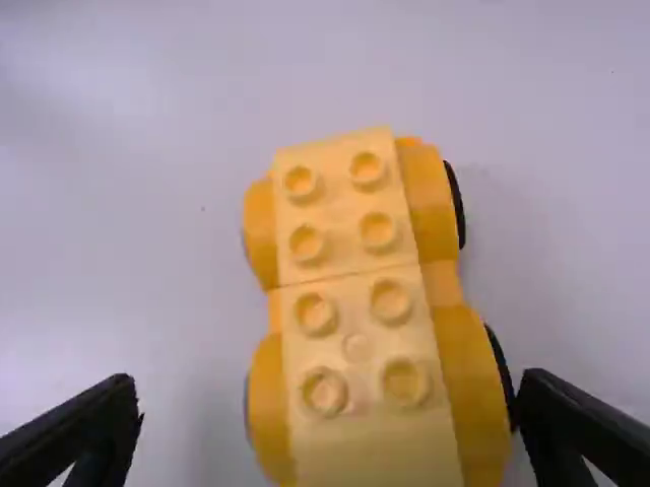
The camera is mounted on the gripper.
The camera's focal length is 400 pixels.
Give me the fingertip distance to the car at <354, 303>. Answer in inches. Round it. 1
